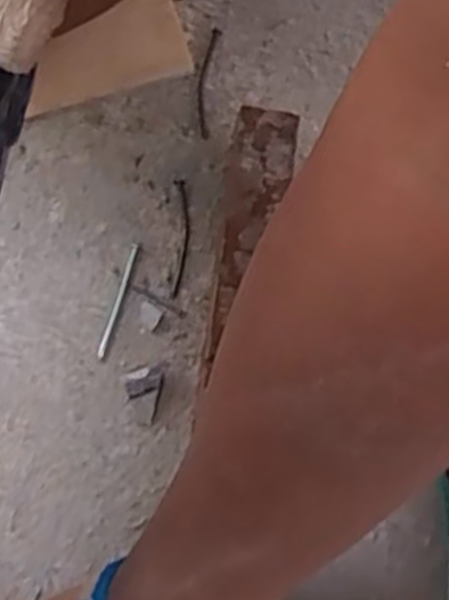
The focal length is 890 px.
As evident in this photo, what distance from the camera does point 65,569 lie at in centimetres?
52.3

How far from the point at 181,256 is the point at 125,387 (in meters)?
0.09

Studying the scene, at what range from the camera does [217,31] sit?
0.58 m

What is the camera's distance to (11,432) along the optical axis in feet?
1.76

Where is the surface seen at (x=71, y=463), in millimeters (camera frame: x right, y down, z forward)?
(-89, 94, 535)

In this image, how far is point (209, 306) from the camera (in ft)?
1.81

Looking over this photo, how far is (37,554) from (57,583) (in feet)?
0.06

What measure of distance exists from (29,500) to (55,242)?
15.2 centimetres

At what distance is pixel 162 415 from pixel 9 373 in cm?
9.5

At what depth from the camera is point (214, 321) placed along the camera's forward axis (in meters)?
0.55

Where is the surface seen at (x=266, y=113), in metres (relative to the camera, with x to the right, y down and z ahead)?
(0.027, -0.123, 0.579)

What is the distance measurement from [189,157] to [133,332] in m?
0.12

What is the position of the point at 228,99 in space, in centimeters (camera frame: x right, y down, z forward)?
(0.3, -13.1, 57.6)

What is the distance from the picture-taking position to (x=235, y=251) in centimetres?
56.2

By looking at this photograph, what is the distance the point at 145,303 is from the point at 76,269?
0.156 feet

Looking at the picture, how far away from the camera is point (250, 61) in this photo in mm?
581

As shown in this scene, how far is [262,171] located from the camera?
57.4 cm

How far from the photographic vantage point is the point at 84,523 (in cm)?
52.8
